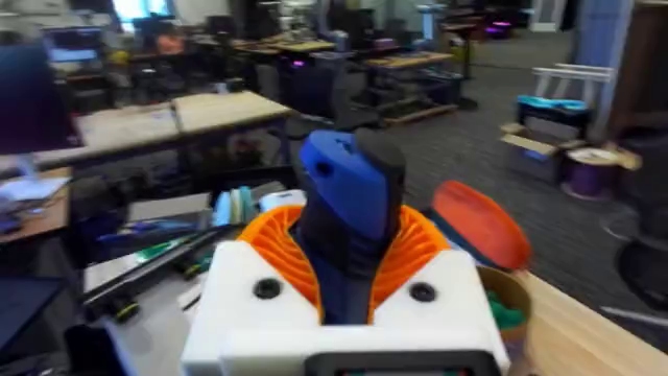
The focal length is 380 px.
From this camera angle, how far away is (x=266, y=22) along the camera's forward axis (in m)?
4.02

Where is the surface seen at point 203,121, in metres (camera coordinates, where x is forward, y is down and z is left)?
(1.663, -0.267, 0.590)

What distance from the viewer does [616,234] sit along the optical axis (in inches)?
84.79

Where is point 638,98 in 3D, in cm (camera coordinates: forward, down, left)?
(270.6, -59.9, -213.0)

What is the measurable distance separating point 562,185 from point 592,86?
1061mm

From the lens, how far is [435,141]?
142.07 inches

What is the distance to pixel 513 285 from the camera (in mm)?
592

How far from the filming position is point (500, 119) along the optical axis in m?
4.11

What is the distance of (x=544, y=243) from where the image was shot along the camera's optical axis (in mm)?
2081

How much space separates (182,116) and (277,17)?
2707mm

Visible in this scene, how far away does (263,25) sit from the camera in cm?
402.4

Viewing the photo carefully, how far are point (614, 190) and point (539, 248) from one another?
39.32 inches

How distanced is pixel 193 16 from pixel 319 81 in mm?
2357

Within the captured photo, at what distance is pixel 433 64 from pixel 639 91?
6.784 feet

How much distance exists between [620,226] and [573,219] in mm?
245

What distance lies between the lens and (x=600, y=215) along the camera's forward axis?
7.659 ft

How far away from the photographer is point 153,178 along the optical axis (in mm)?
2092

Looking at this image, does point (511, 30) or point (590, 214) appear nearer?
point (590, 214)

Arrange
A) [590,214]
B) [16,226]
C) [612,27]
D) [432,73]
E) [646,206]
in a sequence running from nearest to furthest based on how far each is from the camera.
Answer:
1. [16,226]
2. [646,206]
3. [590,214]
4. [612,27]
5. [432,73]

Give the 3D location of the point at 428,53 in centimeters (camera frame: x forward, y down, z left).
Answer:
(439.6, -148.9, -103.7)

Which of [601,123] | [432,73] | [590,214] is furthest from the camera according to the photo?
[432,73]

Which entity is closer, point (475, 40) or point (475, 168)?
point (475, 168)

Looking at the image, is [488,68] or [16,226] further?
[488,68]
